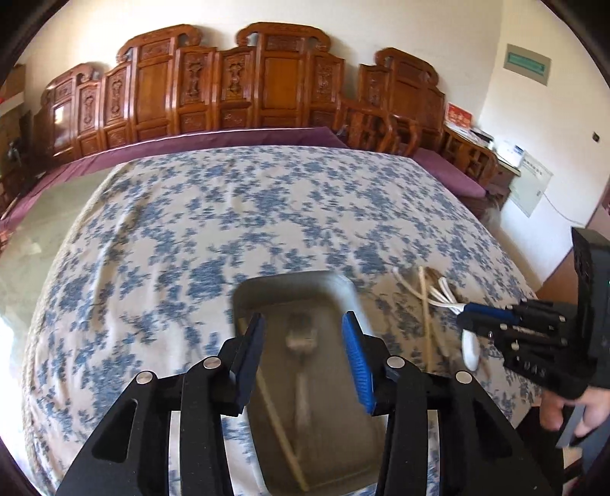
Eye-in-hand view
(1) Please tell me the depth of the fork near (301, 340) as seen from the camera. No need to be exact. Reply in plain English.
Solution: Its depth is about 222 millimetres.
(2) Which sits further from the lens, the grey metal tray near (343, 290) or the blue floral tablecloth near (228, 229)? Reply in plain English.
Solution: The blue floral tablecloth, I'd say.
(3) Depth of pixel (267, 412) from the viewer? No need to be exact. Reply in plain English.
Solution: Somewhere near 184 millimetres.
